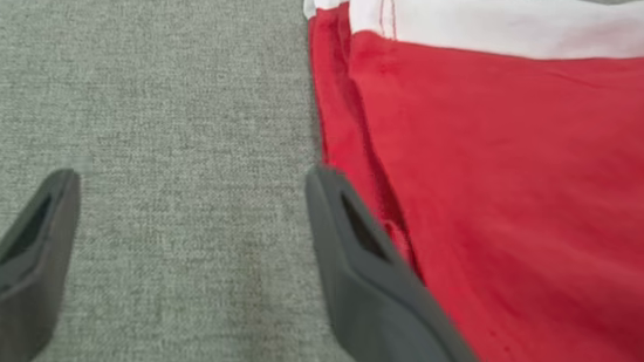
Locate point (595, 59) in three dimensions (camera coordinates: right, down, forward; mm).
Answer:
(94, -43, 222)

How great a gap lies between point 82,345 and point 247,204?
55 mm

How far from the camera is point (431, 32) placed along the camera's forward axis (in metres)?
0.21

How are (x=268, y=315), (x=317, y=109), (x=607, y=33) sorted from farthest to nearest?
(x=607, y=33), (x=317, y=109), (x=268, y=315)

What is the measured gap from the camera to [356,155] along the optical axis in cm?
16.7

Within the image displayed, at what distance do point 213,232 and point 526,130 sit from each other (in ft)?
0.33

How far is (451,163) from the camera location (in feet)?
0.56

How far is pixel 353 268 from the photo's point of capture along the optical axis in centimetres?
8.4

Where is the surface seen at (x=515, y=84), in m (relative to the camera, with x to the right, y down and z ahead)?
(0.061, -0.031, 0.200)

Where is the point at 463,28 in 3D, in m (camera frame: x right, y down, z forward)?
(0.048, -0.053, 0.211)

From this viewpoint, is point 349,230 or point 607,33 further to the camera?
point 607,33

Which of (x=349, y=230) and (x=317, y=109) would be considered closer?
(x=349, y=230)

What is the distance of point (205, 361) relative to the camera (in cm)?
12.8

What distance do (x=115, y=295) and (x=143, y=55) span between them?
85 millimetres

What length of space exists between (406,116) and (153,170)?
7.7 cm

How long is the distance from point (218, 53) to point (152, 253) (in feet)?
0.26

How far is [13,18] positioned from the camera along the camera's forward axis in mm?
179

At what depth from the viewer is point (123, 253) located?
137 mm

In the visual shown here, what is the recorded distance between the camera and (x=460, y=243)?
15.6cm

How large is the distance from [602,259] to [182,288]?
0.333 feet

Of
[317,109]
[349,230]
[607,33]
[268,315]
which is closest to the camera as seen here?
[349,230]

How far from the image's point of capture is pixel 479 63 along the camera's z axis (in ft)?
0.67

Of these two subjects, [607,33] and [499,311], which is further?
[607,33]
